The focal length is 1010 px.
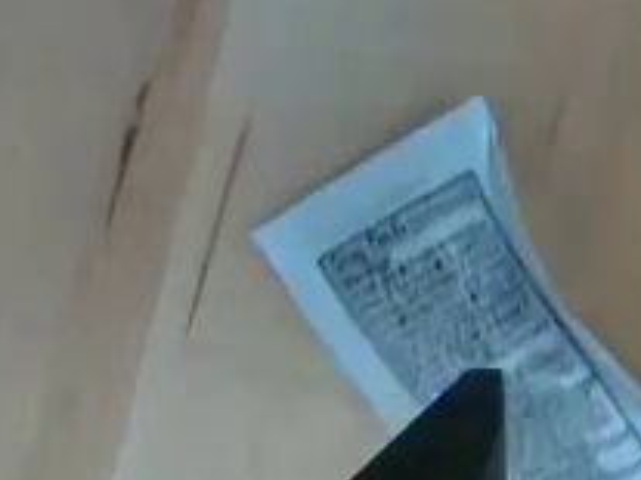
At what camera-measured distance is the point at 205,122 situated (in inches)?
4.81

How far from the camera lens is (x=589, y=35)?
0.111 m

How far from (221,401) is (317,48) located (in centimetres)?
4.6

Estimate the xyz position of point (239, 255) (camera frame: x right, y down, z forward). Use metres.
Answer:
(-0.009, 0.002, 0.126)

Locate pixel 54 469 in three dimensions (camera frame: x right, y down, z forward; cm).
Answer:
(-3.3, 3.0, 13.9)

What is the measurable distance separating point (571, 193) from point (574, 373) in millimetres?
22

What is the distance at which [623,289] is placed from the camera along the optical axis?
118 millimetres

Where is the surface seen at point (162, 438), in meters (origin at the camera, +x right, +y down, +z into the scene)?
(-0.019, 0.025, 0.135)

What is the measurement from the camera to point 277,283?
0.412ft

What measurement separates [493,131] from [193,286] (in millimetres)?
41

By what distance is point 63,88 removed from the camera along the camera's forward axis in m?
0.125

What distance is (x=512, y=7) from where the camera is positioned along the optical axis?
0.112 m

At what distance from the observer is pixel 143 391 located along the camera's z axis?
133mm

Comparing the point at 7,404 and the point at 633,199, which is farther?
the point at 7,404

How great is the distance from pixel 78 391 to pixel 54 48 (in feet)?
0.140

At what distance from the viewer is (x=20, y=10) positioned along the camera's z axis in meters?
0.124

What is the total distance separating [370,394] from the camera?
0.414 feet
